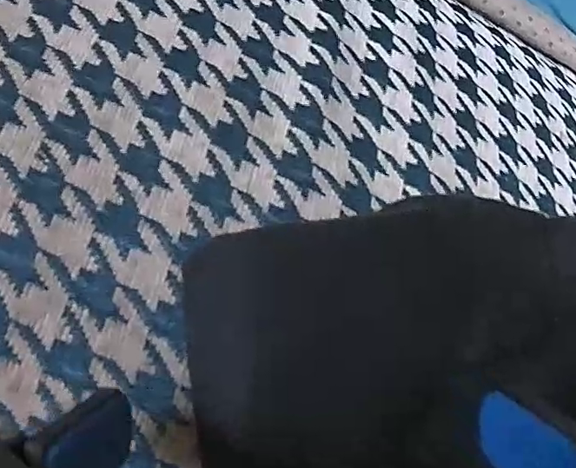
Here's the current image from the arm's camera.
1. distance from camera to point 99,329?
0.173 metres.
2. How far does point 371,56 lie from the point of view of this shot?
0.268 metres.
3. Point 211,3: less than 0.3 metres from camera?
Yes.
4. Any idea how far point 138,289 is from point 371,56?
0.147 metres.
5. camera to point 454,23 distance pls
0.316 metres.
